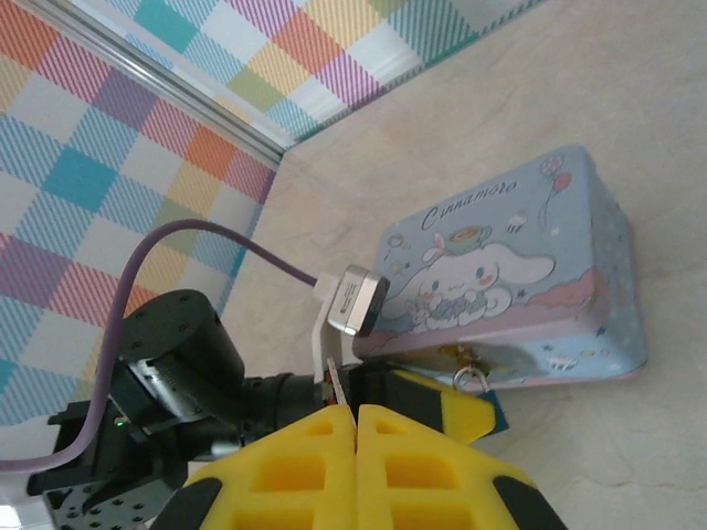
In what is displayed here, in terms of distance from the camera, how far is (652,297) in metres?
0.270

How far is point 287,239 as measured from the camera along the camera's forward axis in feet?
2.334

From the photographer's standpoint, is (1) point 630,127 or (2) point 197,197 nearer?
(1) point 630,127

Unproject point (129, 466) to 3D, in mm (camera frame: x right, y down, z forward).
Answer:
(-133, 122, 262)

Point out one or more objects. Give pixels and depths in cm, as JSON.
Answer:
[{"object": "key", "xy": [338, 387], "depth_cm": 24.3}, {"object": "padlock", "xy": [477, 382], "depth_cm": 26.8}, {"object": "tin", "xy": [519, 276], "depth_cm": 24.4}]

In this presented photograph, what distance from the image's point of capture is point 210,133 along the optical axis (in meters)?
0.887

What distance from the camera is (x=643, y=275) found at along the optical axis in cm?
27.9

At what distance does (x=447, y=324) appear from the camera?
0.265 meters

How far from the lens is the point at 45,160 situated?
27.60 inches

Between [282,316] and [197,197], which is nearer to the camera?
[282,316]

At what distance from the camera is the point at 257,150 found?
942mm

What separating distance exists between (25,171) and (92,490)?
2.059 ft

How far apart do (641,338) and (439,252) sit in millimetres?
131

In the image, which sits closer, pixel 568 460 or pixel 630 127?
pixel 568 460

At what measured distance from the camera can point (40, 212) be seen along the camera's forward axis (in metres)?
0.689

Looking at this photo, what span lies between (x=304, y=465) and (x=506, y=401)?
27.9 centimetres

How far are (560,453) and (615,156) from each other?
0.730 ft

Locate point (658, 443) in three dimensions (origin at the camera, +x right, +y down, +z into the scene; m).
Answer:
(0.171, 0.097, 0.237)
